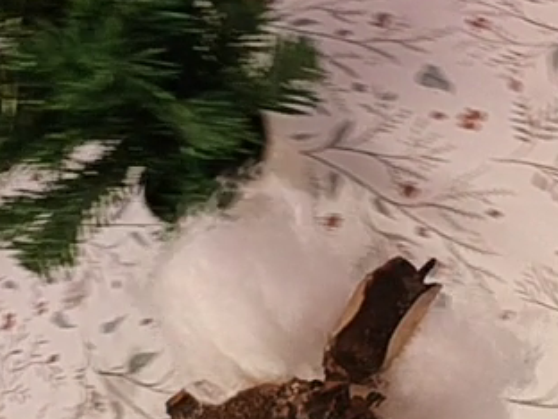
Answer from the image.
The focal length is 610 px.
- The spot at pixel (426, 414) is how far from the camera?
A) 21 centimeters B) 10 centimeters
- B)
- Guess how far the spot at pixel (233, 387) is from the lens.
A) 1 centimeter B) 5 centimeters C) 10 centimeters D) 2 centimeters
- C)
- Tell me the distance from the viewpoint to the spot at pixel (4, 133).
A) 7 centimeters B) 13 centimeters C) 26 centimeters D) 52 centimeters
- C)
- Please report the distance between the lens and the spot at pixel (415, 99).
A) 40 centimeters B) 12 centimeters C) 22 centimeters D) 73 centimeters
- A)
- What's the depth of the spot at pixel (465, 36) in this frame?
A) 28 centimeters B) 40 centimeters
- B)
